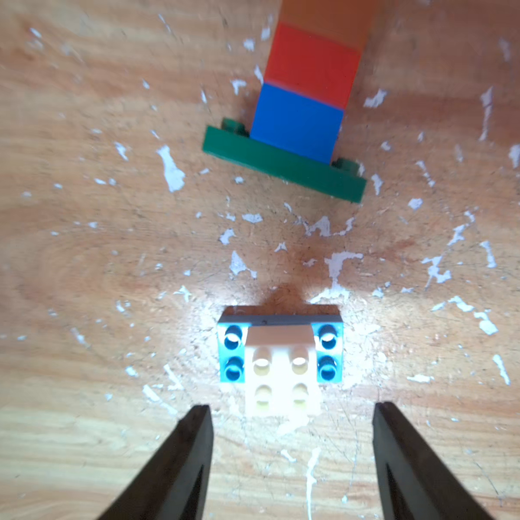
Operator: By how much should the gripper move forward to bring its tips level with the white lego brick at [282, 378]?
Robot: 2.8 cm
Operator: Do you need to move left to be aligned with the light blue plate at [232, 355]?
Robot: yes
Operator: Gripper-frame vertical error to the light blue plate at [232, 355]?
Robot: down 2.1 cm
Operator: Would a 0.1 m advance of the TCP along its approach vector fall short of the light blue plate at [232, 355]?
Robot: no
